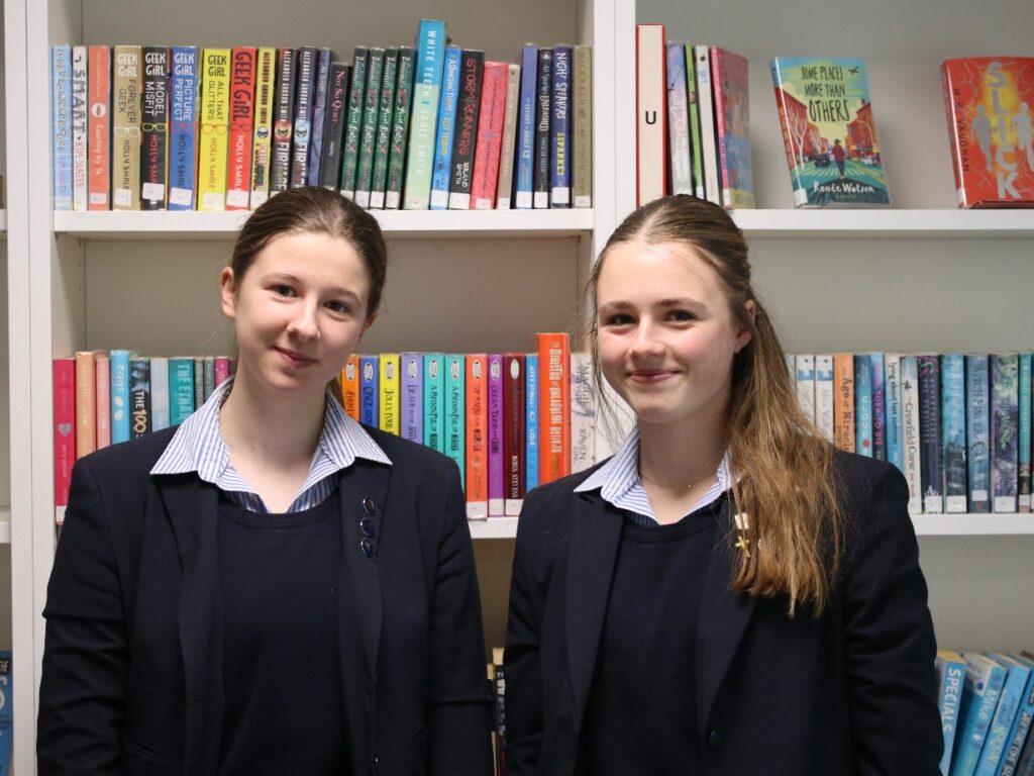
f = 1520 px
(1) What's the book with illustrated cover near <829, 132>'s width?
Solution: 0.12 m
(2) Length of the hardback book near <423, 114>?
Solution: 0.23 m
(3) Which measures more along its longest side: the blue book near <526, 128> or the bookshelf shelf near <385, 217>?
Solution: The bookshelf shelf
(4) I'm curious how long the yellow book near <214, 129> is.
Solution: 0.19 m
